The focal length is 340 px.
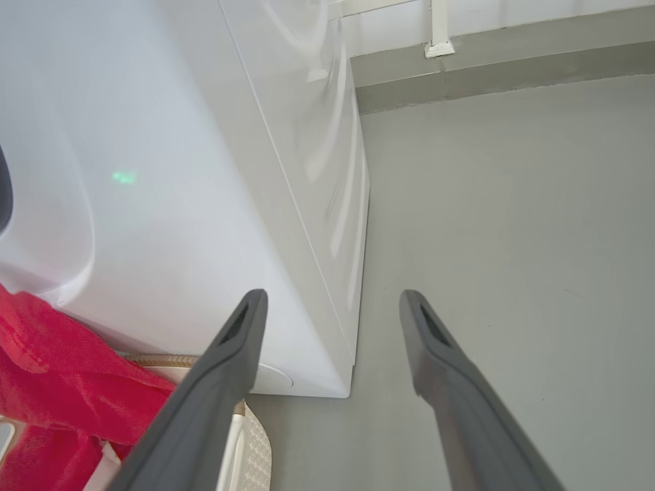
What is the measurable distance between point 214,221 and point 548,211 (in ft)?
1.809

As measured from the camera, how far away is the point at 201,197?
0.183 metres

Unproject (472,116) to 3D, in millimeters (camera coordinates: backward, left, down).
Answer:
(-775, -338, -301)

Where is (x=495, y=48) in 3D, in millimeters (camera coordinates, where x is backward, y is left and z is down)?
(-844, -430, -504)

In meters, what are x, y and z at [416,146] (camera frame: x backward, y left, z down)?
(-0.749, -0.200, -0.222)

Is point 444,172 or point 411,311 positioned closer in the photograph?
point 411,311

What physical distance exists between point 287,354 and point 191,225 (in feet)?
0.571

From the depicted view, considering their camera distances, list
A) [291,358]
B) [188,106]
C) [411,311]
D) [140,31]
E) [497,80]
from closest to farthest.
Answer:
[411,311] → [140,31] → [188,106] → [291,358] → [497,80]

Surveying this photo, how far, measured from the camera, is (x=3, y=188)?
0.737ft

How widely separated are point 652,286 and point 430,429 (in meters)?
0.342

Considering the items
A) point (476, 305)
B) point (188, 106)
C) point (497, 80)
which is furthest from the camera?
point (497, 80)

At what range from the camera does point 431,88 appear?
0.842 meters

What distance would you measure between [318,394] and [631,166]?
63.8cm

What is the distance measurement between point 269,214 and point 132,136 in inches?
3.26

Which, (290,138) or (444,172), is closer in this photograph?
(290,138)

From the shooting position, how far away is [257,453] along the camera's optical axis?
325 millimetres

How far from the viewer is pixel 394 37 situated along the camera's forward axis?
0.929 m

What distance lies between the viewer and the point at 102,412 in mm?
305

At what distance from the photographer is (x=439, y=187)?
643 millimetres

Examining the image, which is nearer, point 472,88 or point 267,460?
point 267,460

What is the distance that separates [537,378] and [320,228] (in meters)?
0.309

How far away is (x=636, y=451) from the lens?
0.316 metres

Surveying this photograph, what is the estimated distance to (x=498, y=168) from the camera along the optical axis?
640 mm
